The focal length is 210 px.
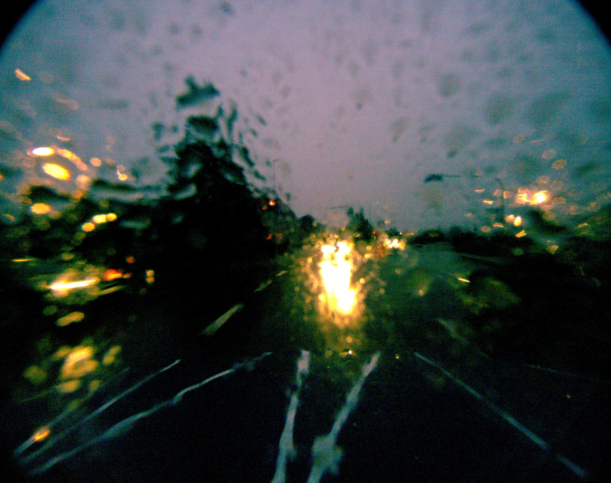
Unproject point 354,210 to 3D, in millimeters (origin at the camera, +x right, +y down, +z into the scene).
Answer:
(5780, -4058, 25857)

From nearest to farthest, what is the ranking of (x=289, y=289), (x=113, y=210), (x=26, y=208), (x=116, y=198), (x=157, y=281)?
(x=289, y=289) < (x=157, y=281) < (x=113, y=210) < (x=116, y=198) < (x=26, y=208)

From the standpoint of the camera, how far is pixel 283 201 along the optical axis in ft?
157

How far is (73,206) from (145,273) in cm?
2899

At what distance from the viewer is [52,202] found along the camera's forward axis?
93.7 feet

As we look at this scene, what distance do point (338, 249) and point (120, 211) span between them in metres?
38.9

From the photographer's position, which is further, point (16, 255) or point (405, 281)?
point (16, 255)

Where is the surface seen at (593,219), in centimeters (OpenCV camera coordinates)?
(4503, -384, 3366)

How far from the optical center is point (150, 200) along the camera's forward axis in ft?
130

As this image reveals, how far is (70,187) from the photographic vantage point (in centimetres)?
2901

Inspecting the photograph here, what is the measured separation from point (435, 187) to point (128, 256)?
2047 centimetres

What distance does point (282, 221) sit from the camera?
147 ft

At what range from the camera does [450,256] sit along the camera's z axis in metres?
19.0

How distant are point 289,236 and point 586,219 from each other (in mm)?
48801

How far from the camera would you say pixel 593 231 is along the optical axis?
32.9 meters

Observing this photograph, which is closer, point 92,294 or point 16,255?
point 92,294

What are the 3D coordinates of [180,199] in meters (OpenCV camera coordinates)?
(-9.25, -3.24, 15.69)

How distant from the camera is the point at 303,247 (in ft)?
132

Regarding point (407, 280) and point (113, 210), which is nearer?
point (407, 280)

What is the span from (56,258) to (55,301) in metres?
31.4

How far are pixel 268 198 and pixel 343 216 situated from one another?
19489mm

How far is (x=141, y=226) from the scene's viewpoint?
2157cm

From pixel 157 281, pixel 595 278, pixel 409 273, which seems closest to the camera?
pixel 595 278
